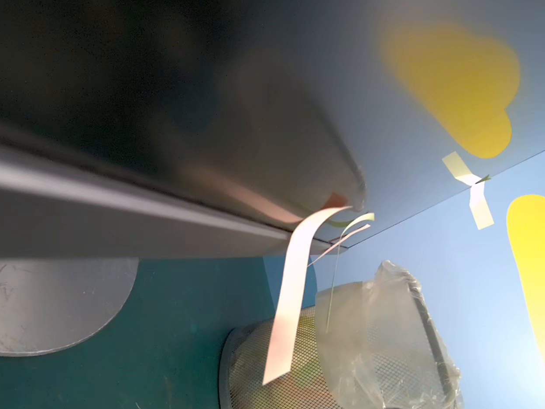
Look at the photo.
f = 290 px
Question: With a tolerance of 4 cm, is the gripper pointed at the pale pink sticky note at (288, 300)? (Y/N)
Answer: Y

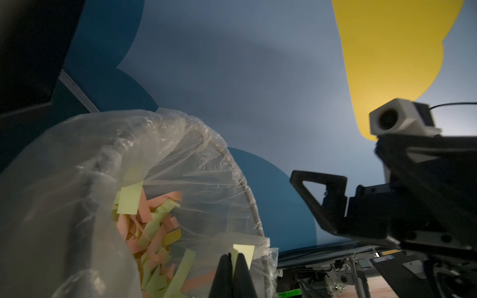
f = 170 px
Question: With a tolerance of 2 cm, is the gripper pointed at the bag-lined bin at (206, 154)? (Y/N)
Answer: N

